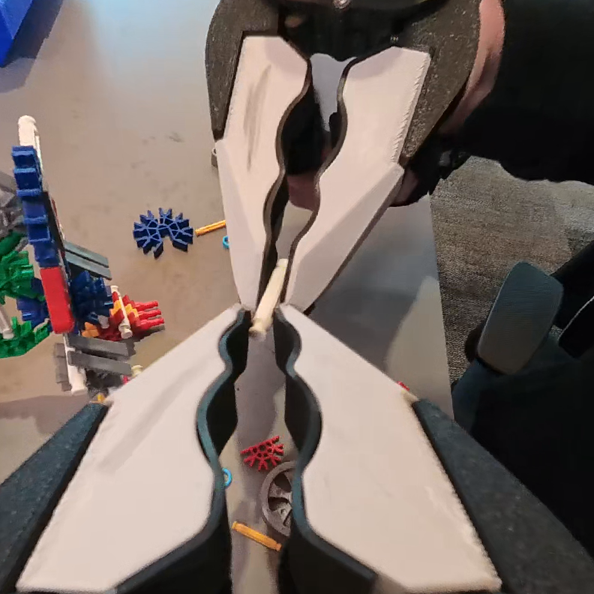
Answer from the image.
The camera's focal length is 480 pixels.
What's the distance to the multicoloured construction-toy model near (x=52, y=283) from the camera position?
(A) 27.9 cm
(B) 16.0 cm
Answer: B
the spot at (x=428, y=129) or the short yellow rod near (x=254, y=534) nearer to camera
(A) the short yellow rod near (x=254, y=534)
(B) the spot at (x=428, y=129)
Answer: B
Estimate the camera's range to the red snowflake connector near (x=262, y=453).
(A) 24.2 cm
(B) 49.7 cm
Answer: A
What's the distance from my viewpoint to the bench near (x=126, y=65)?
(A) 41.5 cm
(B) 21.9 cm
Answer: A
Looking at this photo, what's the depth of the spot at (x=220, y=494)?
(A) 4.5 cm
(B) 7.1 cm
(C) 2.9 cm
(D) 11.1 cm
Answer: B
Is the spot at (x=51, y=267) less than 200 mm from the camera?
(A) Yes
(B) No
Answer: A
